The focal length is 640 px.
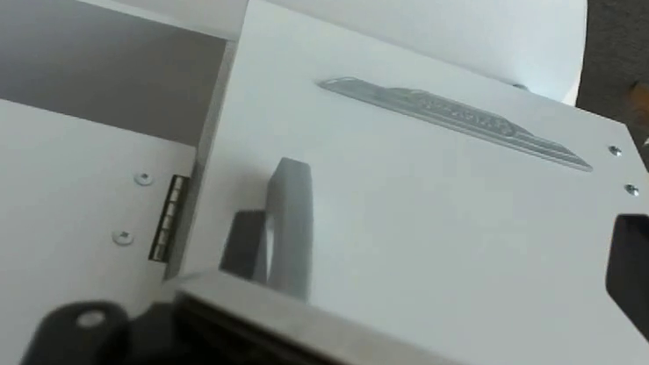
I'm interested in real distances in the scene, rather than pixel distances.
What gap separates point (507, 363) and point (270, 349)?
0.568 feet

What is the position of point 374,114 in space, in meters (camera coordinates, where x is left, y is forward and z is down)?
(-0.026, 0.331, -0.035)

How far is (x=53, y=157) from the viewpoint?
0.262 m

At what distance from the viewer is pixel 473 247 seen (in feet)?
0.930

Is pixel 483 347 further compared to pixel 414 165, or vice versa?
pixel 414 165

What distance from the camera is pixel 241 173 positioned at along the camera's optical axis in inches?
10.56

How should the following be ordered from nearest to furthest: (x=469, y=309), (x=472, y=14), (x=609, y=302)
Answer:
(x=469, y=309), (x=609, y=302), (x=472, y=14)

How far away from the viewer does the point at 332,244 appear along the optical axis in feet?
0.845

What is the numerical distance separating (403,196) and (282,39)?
0.393 feet

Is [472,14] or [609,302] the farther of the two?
[472,14]

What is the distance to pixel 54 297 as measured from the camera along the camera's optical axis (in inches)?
8.71

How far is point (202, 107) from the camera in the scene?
0.403 meters

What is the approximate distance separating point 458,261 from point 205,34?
195 mm

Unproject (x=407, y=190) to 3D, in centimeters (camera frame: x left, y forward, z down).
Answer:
(-3.8, 29.5, 0.4)

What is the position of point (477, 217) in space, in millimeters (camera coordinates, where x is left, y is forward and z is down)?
(-70, 299, 16)

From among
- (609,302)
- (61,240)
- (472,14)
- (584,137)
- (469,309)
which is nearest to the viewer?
(61,240)

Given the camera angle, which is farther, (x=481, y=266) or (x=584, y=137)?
(x=584, y=137)

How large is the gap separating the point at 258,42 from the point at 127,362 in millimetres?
255

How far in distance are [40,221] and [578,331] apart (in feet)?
0.707

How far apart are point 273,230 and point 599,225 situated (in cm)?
18.1

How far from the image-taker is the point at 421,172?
0.309 metres

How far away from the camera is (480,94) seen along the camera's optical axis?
38.7 centimetres

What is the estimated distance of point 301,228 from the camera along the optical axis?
0.233 metres
